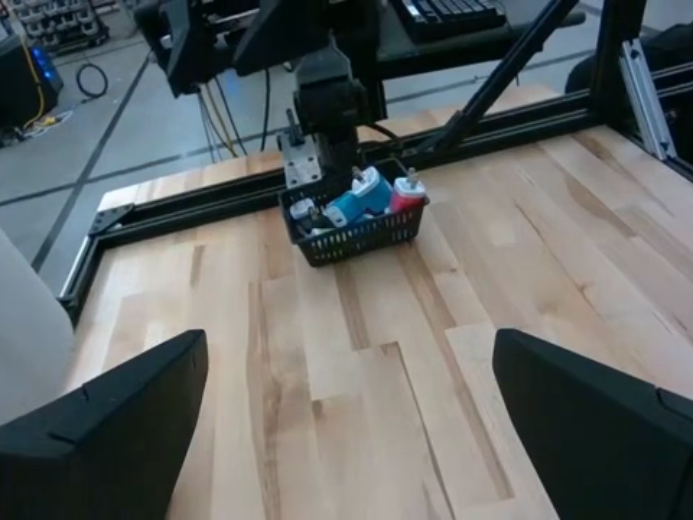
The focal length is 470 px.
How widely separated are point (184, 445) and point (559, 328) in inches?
15.56

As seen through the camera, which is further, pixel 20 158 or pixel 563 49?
pixel 20 158

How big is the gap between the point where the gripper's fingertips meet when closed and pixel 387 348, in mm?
331

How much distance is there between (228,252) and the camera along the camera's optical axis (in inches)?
23.21

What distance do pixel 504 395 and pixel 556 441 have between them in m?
0.019

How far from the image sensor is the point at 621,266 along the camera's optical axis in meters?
0.462

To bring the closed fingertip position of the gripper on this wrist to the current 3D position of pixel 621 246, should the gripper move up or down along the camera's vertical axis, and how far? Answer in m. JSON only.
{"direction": "up", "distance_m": 0.034}

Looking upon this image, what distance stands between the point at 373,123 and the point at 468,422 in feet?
1.637

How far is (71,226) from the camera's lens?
2459mm

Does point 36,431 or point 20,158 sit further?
point 20,158

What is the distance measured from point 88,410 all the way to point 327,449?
331 millimetres

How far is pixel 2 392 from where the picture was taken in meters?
0.208

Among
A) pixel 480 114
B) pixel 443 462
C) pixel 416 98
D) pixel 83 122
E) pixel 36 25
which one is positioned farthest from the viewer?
pixel 36 25

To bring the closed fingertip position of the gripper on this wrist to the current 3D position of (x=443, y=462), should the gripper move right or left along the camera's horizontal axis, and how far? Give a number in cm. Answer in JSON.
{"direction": "right", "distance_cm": 6.9}

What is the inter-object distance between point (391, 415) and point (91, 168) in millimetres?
3208

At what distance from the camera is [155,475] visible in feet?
0.254

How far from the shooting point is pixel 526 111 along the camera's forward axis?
2.229 ft

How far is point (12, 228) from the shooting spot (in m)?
2.575

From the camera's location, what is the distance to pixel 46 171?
308.0cm

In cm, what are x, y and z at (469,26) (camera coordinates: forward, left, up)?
(82.9, -21.3, 40.5)

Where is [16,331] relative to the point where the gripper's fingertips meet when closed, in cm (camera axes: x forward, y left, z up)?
(10.8, 16.5, -1.5)

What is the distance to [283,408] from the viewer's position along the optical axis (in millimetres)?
403

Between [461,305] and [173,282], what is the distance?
34.0 centimetres

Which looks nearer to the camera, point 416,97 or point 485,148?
point 485,148

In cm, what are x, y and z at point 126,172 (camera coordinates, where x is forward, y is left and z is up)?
(282.8, 138.1, 54.8)

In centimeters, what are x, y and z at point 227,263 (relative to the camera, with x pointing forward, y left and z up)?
(57.2, 14.9, -0.5)

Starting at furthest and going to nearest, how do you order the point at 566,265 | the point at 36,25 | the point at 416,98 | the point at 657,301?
1. the point at 36,25
2. the point at 416,98
3. the point at 566,265
4. the point at 657,301
